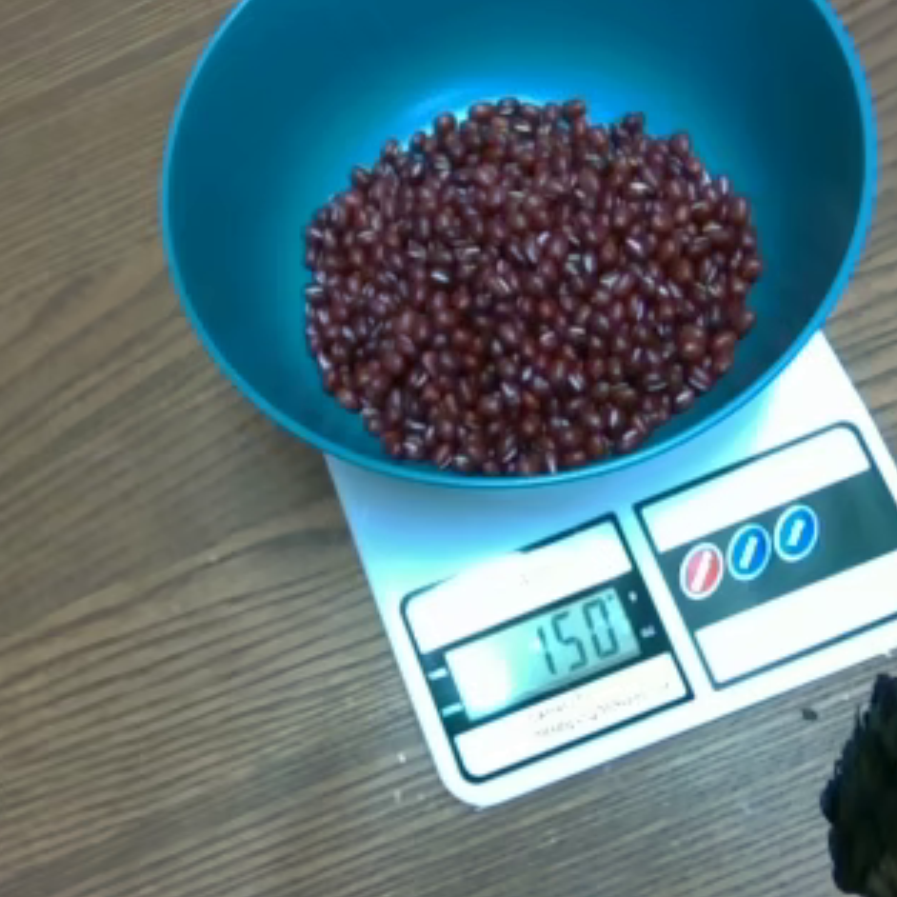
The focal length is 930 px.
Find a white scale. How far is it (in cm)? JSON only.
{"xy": [615, 604], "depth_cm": 26.4}
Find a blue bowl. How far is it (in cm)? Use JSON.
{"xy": [632, 7], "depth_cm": 26.3}
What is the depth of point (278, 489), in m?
0.31
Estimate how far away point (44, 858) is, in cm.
28.2
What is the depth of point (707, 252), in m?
0.26
